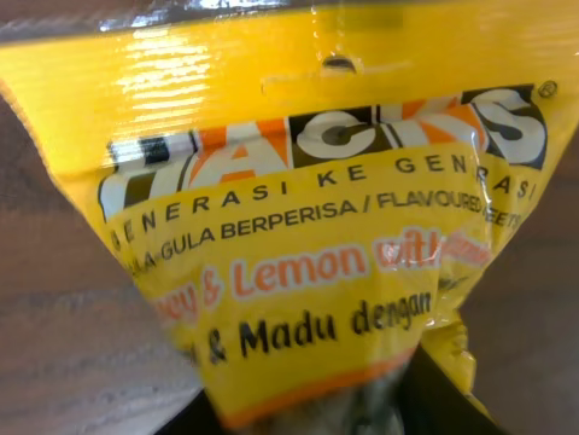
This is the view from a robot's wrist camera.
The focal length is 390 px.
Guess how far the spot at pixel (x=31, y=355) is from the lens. around 111 mm
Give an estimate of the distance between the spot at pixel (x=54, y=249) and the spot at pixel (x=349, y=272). around 88 mm
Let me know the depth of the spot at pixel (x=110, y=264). around 111 mm
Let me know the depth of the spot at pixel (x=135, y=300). around 111 mm
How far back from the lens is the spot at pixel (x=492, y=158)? around 82 mm
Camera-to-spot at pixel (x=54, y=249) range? around 112 mm
